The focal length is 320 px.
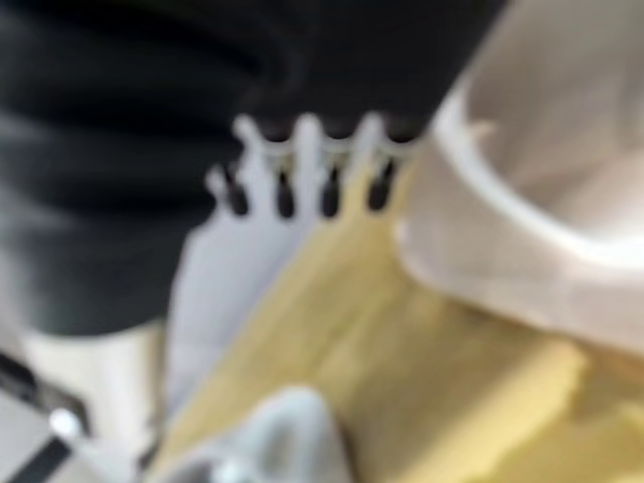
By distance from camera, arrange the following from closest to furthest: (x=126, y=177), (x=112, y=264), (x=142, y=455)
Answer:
(x=126, y=177) < (x=112, y=264) < (x=142, y=455)

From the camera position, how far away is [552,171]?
0.186m

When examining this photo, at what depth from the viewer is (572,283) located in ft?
0.452

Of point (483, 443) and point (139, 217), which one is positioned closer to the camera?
point (139, 217)

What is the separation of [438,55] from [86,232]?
8.5 cm

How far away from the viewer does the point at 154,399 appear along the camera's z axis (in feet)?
0.486

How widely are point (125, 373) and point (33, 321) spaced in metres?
0.043

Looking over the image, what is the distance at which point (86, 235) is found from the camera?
7.4 cm

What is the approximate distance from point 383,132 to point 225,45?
57 millimetres

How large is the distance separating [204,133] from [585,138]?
21.4 cm

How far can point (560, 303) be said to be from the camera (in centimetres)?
14.5

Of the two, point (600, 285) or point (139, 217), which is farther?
point (600, 285)

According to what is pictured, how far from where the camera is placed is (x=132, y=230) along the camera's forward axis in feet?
0.242

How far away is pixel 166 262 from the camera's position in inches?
3.63

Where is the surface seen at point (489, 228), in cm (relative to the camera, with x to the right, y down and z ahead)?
(8.5, -1.3, 14.8)

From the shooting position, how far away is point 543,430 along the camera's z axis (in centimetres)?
15.6

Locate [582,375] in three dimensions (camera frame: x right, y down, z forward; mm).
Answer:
(133, 57, 153)

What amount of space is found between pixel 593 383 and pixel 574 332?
0.084 ft

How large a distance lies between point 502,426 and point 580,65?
194 millimetres

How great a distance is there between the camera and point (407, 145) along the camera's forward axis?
0.106m

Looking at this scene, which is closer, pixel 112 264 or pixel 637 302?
pixel 112 264

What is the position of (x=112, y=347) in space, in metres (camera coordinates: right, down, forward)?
(-0.069, 0.032, 0.114)

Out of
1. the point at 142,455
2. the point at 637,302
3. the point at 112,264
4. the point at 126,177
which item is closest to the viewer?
the point at 126,177
